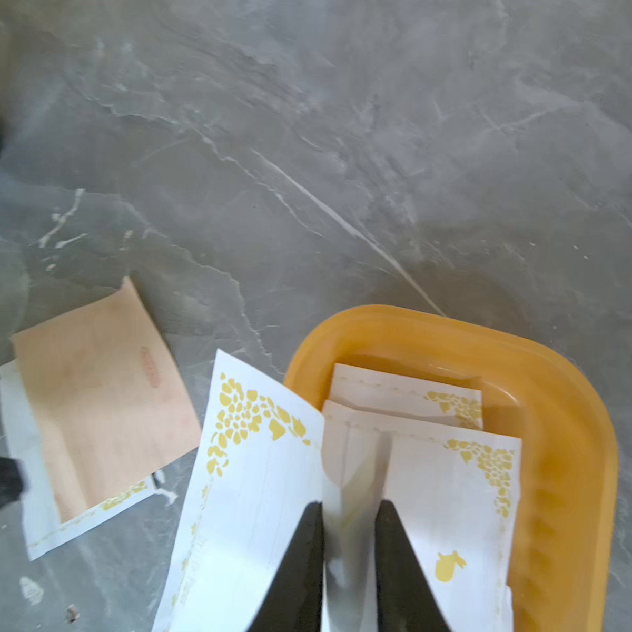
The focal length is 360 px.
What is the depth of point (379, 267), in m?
0.274
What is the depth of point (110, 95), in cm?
34.8
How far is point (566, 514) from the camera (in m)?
0.192
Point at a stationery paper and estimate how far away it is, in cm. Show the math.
Position in the image: (374, 391)
Opposite edges: (331, 383), (481, 412)
Apparent size = sqrt((481 - 331)^2 + (412 - 383)^2) = 153 px
Physical size ≈ 9.8 cm
Depth = focal length * physical size / apparent size = 360 * 9.8 / 153 = 23.1 cm
